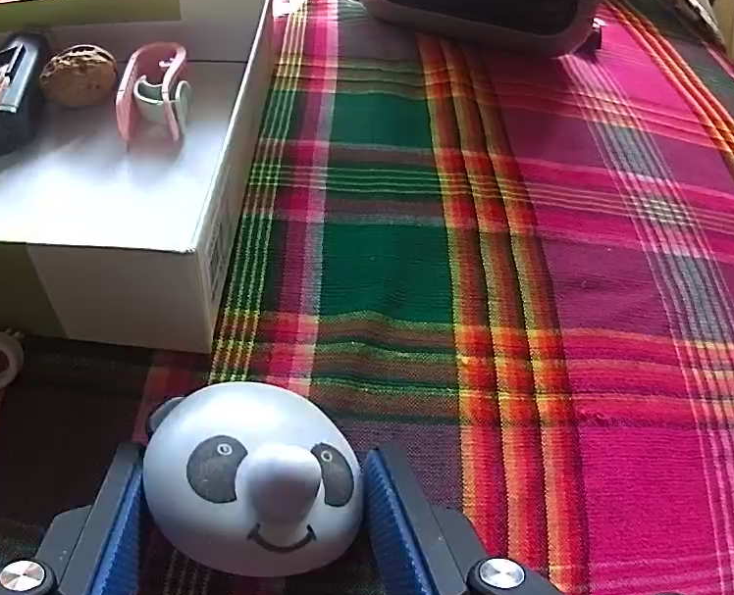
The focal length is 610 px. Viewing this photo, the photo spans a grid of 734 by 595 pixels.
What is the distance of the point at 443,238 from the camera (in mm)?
178

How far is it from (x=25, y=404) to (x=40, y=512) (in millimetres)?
29

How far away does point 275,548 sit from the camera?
0.329 ft

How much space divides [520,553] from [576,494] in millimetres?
21

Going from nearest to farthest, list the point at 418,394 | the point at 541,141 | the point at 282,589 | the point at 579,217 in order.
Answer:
the point at 282,589
the point at 418,394
the point at 579,217
the point at 541,141

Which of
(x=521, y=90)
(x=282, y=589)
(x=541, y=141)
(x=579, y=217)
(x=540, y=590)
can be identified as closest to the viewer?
(x=540, y=590)

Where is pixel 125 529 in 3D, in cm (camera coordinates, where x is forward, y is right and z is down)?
(8.7, -3.8, 3.8)

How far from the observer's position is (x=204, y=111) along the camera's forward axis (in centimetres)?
20.7

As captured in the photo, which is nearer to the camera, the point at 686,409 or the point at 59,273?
the point at 59,273

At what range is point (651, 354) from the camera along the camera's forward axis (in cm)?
16.0

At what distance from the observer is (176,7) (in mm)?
212

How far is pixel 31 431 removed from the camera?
12.4 cm

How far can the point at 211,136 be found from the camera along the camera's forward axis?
0.647 ft

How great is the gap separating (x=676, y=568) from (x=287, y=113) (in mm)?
191

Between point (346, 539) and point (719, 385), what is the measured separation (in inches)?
4.71

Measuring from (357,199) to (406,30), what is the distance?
0.127 meters

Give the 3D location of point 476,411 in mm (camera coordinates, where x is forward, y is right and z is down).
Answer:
(143, 27, 27)

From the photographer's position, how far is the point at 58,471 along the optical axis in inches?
4.69

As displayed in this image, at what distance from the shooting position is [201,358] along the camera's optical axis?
0.143 m

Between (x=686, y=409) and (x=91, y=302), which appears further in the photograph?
(x=686, y=409)

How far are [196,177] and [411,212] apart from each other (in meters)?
0.068

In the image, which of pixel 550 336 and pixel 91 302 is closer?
pixel 91 302

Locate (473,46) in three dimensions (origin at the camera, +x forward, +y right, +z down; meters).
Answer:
(0.263, 0.053, -0.116)
